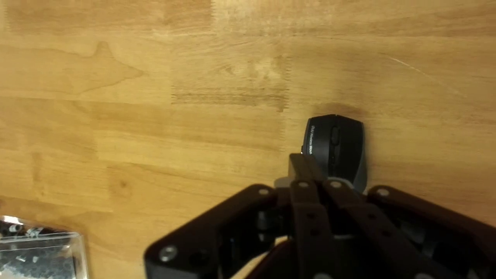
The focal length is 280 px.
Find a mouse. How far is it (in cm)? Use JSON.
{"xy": [350, 135], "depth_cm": 27.4}
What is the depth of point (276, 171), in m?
0.326
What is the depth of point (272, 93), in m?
0.304
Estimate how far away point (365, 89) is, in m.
0.281
